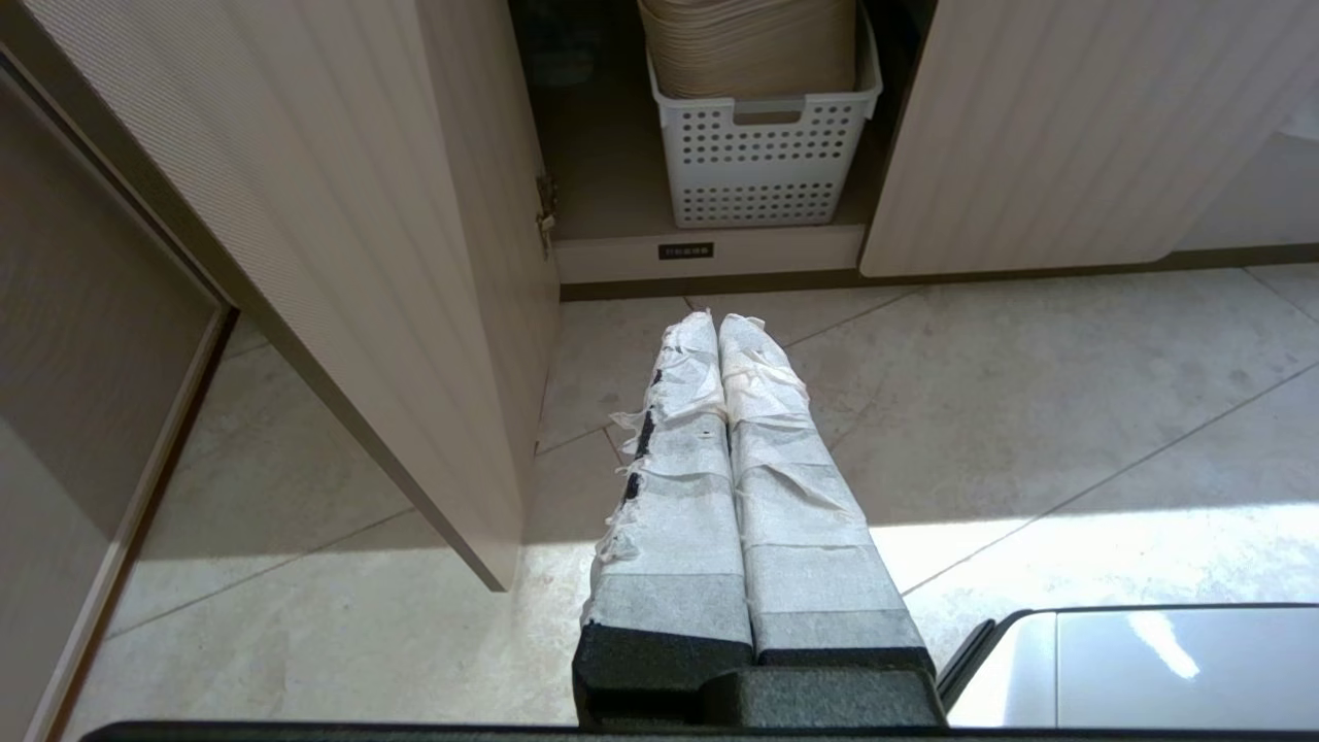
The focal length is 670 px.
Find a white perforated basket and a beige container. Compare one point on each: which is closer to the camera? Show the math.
White perforated basket: pixel (757, 173), depth ≈ 83.9 cm
Beige container: pixel (744, 49), depth ≈ 72.2 cm
Comparison: 72.2 < 83.9
Answer: beige container
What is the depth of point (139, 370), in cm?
79.0
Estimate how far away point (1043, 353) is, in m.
0.872
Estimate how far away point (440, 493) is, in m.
0.492
